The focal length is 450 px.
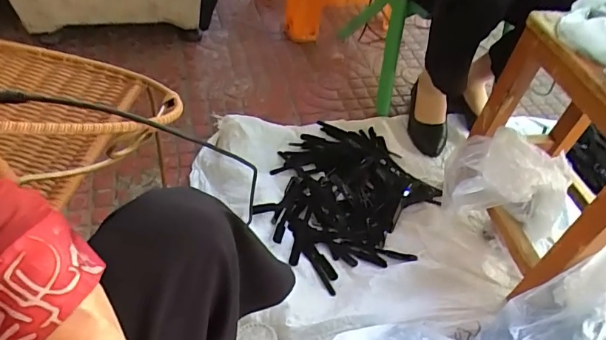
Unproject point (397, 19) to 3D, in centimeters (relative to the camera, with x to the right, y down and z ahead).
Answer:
(19.8, -31.6, 94.6)

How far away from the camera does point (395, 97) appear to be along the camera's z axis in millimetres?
1109

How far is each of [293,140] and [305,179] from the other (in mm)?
94

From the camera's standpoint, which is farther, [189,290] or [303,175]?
[303,175]

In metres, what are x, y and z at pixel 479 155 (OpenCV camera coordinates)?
(0.295, -0.024, 0.756)

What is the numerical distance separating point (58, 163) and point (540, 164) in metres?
0.651

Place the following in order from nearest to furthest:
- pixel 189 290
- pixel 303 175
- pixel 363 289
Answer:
pixel 189 290
pixel 363 289
pixel 303 175

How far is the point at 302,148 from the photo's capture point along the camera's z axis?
95.3cm

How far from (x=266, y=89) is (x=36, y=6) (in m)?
0.533

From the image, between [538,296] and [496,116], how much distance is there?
0.308m

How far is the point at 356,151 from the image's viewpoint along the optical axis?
3.034ft

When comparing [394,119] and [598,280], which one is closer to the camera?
[598,280]

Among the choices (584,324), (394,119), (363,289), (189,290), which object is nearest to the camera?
(189,290)

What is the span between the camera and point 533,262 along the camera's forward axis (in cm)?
71.5

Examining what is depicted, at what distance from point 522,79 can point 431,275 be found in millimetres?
358

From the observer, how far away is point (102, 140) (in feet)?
1.244

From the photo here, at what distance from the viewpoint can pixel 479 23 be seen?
0.778m

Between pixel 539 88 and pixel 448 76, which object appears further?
pixel 539 88

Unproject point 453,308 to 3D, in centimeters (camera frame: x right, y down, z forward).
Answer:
(25.1, 23.1, 74.8)

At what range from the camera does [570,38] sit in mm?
591

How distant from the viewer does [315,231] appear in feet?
2.697

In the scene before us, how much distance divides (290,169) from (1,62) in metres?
0.521

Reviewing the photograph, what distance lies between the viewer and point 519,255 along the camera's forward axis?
72.7cm
